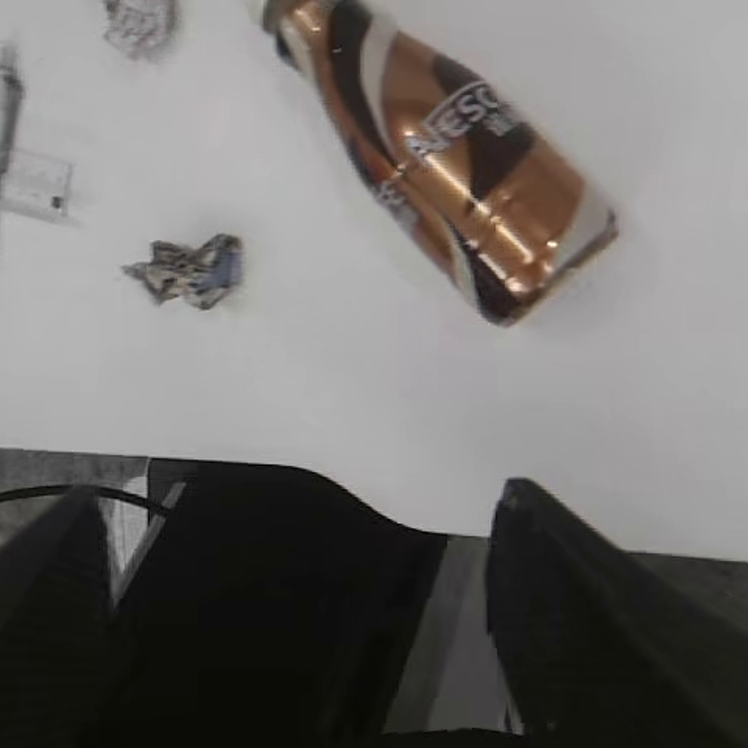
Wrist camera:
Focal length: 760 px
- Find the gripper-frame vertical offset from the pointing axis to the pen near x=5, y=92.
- Move the gripper 3.2 cm up.
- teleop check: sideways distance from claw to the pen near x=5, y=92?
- My estimate is 12.9 cm left.
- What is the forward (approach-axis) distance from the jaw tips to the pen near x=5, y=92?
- Approximately 28.1 cm.
